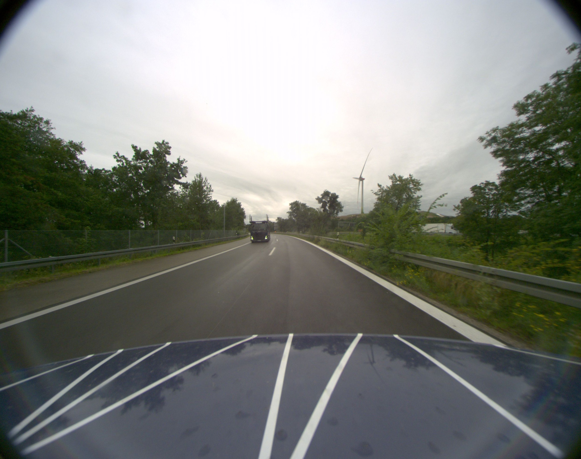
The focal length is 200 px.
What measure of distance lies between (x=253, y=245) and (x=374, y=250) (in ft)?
55.0

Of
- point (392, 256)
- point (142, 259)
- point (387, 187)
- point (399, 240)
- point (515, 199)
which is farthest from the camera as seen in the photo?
point (387, 187)

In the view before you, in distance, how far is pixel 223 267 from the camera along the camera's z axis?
9.85m

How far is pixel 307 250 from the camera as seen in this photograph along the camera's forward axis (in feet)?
51.4

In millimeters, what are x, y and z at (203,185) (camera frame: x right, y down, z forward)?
(-14050, -7415, 32509)

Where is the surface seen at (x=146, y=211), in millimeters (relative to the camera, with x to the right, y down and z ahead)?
(-16211, -2322, 22773)

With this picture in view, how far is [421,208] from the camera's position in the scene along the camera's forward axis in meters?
30.0

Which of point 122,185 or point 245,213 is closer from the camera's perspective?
point 122,185

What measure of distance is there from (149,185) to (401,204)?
106 feet

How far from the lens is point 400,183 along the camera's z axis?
92.0 ft

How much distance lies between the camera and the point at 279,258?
12086mm

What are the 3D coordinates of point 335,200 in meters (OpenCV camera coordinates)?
(9.97, -7.02, 46.15)

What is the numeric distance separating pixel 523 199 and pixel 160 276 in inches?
955

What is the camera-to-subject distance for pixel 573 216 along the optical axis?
8.36m

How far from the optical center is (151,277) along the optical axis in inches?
323

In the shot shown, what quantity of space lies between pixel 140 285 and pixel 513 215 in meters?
43.4

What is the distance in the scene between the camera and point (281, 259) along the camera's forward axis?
11.5 m

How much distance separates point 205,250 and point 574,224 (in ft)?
76.8

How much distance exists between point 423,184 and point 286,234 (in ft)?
132

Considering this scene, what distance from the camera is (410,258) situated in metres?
5.91

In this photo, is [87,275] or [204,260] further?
[204,260]

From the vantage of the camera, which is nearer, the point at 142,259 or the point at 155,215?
the point at 142,259

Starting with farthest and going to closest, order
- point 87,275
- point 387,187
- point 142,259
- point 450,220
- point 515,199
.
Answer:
point 450,220 → point 387,187 → point 515,199 → point 142,259 → point 87,275
